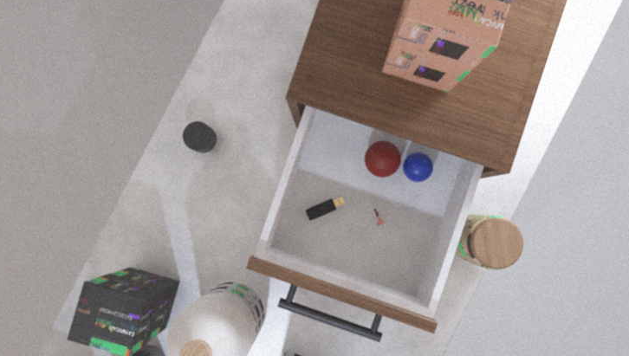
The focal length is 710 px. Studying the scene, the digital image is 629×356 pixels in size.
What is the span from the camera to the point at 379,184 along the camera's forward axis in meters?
0.845

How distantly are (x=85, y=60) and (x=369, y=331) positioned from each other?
1.414 meters

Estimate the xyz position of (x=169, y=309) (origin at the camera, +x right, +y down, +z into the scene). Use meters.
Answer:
(-0.199, 0.180, 0.973)

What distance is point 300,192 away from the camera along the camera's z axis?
0.846m

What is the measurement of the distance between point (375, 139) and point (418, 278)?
17.2cm

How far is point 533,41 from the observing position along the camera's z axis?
2.347 ft

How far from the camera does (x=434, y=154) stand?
846 mm

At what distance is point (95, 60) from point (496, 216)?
4.529 feet

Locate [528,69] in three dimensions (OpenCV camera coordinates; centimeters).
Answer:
(21.6, -10.9, 71.4)

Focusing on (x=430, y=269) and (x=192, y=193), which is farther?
(x=192, y=193)

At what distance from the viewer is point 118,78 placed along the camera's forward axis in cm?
191.3

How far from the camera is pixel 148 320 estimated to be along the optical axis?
33.61 inches

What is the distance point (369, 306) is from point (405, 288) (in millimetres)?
130

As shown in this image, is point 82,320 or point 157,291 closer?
point 82,320

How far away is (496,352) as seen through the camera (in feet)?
6.134

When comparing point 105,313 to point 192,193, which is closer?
point 105,313

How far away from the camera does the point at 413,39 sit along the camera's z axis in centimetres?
55.9
